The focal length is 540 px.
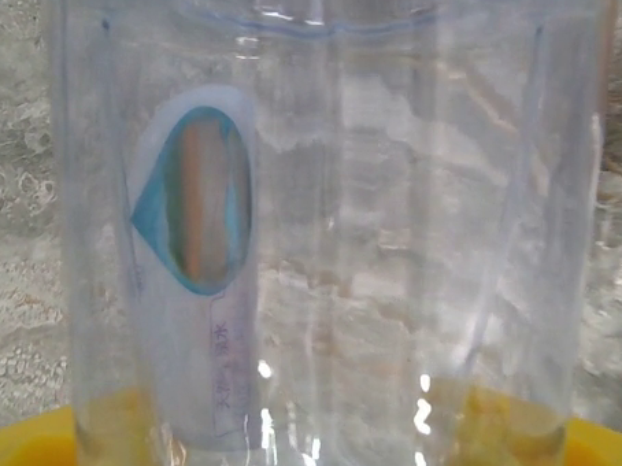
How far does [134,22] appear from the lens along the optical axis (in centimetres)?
14.9

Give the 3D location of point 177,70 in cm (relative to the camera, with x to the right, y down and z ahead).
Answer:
(-3.8, -4.7, 15.2)

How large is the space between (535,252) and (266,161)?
8.8 centimetres

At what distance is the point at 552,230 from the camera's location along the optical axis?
0.552ft

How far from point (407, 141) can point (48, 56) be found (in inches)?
4.22

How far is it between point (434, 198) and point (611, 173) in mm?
61

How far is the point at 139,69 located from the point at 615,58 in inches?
5.88

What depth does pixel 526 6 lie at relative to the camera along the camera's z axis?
0.530 ft

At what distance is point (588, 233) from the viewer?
173 millimetres

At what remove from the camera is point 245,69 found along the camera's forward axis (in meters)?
0.15

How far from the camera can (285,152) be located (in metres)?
0.16

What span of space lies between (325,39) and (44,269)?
105mm

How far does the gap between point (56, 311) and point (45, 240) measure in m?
0.02

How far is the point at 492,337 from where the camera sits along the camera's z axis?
6.56 inches

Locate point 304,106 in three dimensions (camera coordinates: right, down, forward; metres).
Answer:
(-0.002, -0.037, 0.156)

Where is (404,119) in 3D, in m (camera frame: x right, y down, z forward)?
(0.028, -0.034, 0.159)

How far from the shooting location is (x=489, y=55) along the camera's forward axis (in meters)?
0.16

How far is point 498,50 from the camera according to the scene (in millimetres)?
160
